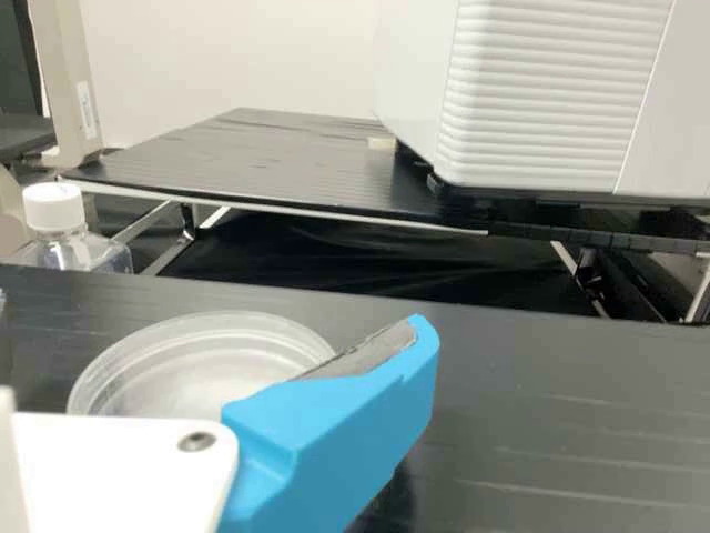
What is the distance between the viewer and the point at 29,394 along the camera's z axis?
7.62 inches

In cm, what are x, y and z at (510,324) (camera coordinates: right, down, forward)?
(8.4, 3.2, 26.9)

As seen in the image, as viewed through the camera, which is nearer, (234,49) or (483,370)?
(483,370)

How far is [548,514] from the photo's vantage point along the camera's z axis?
159 millimetres

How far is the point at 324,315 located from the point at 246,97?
103.5 cm

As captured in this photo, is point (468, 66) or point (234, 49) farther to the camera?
point (234, 49)

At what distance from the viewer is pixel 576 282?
0.761 meters

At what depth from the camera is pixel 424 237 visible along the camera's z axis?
0.886 meters

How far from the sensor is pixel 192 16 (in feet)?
3.652

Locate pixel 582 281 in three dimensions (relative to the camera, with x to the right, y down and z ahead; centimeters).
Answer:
(34.5, 2.4, 76.0)

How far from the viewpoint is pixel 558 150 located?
363mm

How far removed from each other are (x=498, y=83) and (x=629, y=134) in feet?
0.353

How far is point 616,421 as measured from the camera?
0.202 metres

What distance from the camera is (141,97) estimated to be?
1.214 metres

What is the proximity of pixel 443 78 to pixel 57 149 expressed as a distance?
0.369m

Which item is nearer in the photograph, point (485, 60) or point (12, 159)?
point (485, 60)

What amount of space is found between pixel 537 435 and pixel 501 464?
24 mm
